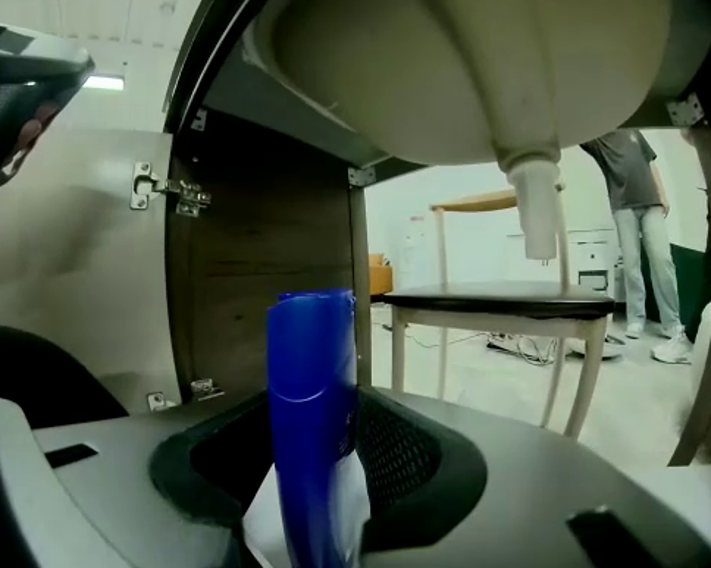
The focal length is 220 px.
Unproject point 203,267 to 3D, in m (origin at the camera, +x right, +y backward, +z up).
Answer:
(-0.199, -0.249, 0.021)

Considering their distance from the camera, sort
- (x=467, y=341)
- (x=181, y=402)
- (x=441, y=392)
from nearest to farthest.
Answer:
(x=181, y=402)
(x=441, y=392)
(x=467, y=341)

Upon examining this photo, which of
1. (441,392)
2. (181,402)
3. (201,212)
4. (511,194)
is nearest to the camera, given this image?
(181,402)

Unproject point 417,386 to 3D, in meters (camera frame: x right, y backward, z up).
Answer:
(0.248, -0.813, -0.395)

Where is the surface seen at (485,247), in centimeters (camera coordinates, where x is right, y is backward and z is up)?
(152.4, -243.7, 41.8)

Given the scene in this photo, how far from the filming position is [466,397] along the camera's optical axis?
2.339 ft

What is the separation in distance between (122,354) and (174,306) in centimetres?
8.5

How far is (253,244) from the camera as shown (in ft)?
1.018

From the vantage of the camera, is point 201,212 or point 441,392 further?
point 441,392

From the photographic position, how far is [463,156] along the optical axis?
0.787 ft

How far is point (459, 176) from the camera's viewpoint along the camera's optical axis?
2549mm

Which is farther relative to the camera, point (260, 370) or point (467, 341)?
point (467, 341)

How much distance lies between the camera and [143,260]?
0.579ft

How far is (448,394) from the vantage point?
29.39 inches

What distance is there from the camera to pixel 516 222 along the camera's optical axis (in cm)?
219.2

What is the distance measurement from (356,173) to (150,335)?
0.521 m

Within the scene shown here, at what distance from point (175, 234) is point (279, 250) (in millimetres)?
165

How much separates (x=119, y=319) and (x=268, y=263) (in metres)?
0.220

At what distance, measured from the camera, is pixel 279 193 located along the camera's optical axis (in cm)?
34.8

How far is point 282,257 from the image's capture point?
35.5cm

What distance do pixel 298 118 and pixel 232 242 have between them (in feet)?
0.792

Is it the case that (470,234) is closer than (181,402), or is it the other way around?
(181,402)

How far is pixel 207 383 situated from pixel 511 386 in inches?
38.49
